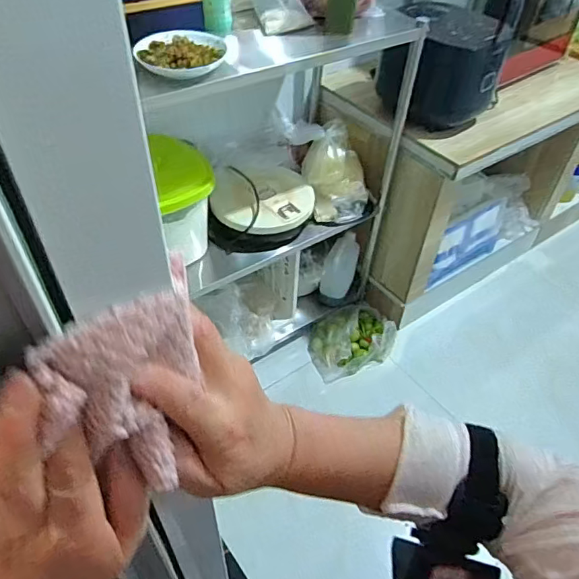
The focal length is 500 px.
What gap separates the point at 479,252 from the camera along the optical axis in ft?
5.974

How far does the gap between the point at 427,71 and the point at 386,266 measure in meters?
0.609

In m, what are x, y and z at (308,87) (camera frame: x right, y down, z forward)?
(0.055, -0.611, 1.561)

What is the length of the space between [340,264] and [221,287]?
1.304ft

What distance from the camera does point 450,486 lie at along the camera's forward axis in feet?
1.042

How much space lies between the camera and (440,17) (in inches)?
51.85

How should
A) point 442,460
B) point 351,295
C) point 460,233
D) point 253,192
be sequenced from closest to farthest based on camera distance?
1. point 442,460
2. point 253,192
3. point 460,233
4. point 351,295

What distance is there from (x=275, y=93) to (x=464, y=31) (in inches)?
20.69

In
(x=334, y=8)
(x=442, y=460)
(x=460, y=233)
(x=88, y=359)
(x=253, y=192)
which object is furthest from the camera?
(x=460, y=233)

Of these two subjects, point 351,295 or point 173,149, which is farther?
point 351,295

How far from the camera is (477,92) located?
1.353 metres

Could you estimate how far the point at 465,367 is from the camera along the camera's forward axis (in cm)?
164.6

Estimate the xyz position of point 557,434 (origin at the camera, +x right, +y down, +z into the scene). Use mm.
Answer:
(807, 438, 1517)

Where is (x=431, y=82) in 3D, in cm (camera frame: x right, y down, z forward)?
(35.2, -51.4, 129.2)

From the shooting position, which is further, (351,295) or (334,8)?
(351,295)

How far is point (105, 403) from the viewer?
19.3 centimetres

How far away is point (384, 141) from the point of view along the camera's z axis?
1491 millimetres

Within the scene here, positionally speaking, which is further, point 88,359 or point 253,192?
point 253,192

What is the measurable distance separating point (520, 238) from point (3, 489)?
2.035 metres

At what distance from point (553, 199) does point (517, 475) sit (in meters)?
1.905

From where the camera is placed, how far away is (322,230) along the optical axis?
1.474m

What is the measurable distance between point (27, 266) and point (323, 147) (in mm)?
1328

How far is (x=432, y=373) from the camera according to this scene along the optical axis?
64.27 inches
